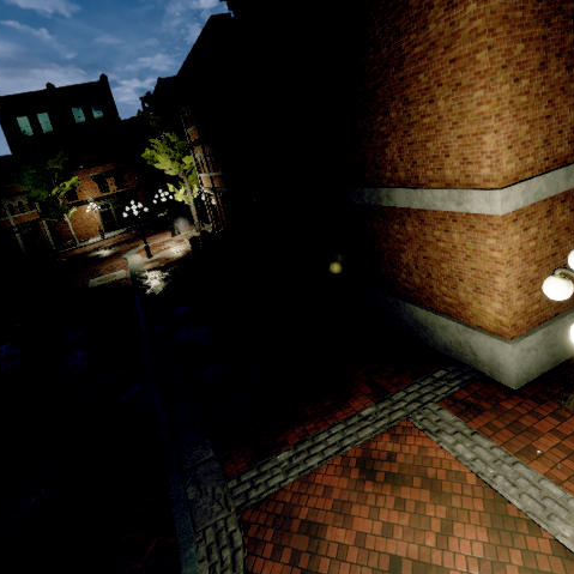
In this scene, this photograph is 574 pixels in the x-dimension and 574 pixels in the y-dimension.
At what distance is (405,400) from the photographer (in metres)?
7.32

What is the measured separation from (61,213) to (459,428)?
3798 centimetres

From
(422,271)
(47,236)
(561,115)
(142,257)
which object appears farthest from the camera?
(47,236)

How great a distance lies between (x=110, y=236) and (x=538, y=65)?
1515 inches

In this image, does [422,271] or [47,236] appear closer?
[422,271]

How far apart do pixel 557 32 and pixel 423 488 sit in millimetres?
6981

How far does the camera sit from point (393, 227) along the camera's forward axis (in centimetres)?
851

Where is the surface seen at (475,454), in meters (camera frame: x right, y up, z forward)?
(2.72, -2.40, 6.00)

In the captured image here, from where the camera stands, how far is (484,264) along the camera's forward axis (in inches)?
264

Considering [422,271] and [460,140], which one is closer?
[460,140]

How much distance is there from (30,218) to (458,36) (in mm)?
41150

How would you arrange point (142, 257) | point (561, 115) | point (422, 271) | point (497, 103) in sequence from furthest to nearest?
1. point (142, 257)
2. point (422, 271)
3. point (561, 115)
4. point (497, 103)

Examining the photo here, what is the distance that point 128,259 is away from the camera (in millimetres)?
24654

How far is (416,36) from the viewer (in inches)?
241

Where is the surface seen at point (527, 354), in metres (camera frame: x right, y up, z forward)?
(4.13, -1.11, 6.96)

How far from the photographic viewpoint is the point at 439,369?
7924mm

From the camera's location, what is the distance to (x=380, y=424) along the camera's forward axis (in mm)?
6909

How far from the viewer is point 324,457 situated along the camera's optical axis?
21.4 ft

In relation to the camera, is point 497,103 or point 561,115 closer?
point 497,103

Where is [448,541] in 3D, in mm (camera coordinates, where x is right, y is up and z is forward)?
(1911, -2996, 5011)

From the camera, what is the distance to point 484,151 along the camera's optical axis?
19.2 ft

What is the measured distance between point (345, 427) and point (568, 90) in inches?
261

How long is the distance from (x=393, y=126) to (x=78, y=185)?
3725 cm
